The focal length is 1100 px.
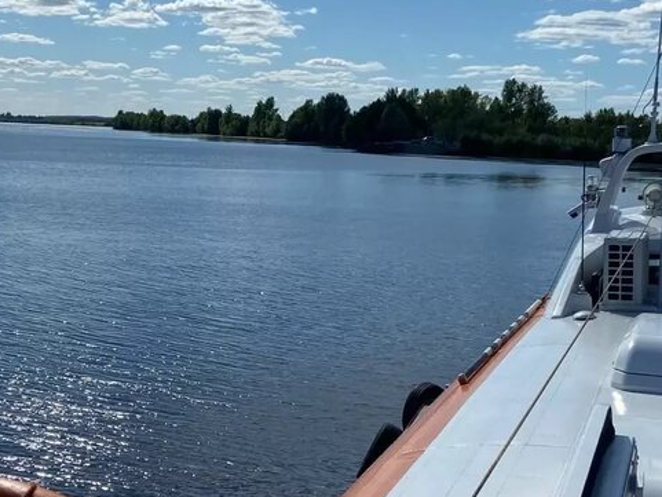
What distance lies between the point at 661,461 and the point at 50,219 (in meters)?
40.2

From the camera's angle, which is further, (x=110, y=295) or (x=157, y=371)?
(x=110, y=295)

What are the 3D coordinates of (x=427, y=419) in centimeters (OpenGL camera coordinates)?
(81, -147, -958)

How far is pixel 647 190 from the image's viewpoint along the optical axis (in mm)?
13955

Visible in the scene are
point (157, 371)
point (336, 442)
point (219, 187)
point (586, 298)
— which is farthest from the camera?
point (219, 187)

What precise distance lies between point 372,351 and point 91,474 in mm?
8664

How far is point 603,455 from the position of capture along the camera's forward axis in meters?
4.39

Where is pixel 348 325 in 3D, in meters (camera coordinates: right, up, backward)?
(0.37, -1.69, -24.27)

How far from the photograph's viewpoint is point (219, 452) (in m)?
15.4

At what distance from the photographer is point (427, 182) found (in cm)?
7944

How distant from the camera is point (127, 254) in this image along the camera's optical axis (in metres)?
33.9

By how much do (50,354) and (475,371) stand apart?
1092 cm

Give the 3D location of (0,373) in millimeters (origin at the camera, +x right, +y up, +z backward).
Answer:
(-5638, -2143, -18391)

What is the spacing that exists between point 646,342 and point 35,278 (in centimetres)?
2122

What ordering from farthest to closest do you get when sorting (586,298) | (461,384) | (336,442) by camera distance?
1. (336,442)
2. (586,298)
3. (461,384)

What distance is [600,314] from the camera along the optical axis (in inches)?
509

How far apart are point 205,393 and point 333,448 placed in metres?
3.06

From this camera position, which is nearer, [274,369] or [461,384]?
[461,384]

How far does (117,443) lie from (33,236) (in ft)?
78.1

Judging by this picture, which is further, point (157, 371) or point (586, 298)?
point (157, 371)

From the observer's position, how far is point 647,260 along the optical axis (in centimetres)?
1324

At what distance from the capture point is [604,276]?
520 inches

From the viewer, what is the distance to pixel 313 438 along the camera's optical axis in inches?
646
